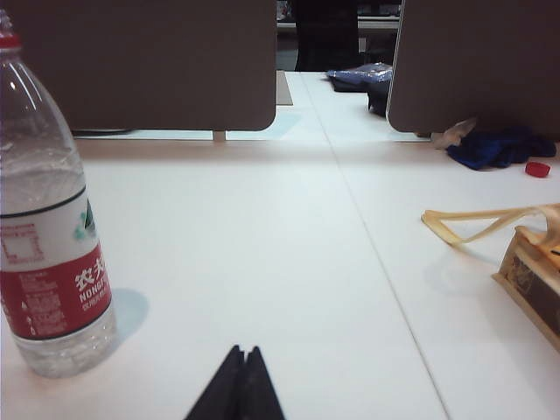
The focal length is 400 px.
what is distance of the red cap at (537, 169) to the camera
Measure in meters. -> About 0.625 m.
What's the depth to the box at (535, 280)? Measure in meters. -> About 0.344 m.
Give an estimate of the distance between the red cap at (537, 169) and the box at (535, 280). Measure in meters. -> About 0.355 m.
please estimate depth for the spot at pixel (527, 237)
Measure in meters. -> About 0.353 m.
